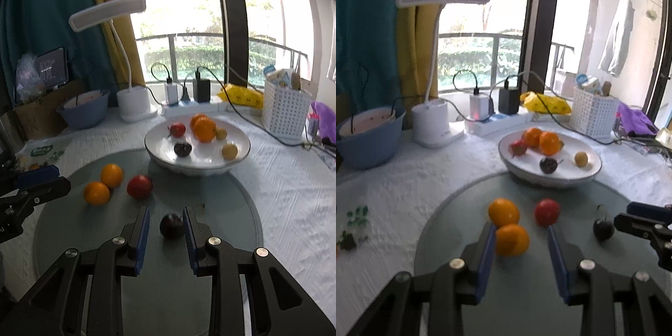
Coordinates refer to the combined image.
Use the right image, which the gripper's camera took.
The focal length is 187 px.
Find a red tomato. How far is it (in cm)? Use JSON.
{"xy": [546, 212], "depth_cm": 20.6}
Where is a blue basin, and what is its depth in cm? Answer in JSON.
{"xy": [367, 133], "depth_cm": 20.2}
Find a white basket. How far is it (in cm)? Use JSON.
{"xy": [594, 116], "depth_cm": 40.3}
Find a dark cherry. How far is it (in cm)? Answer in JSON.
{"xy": [603, 229], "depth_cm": 19.6}
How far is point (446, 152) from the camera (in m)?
0.329
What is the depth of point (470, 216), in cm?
21.8
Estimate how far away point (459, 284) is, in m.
0.069
